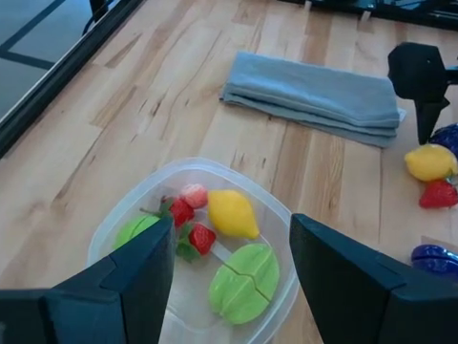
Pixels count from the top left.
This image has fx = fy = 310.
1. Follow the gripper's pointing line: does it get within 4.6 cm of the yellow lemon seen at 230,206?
no
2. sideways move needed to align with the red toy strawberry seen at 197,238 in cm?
left 1.5 cm
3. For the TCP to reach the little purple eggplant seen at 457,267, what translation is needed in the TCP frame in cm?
right 22.3 cm, down 11.9 cm, forward 13.9 cm
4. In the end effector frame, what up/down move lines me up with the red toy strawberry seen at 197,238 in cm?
down 9.8 cm
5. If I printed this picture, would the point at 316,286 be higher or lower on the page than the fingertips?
lower
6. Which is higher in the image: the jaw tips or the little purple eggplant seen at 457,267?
the jaw tips
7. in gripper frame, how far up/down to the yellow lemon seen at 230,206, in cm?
down 7.3 cm
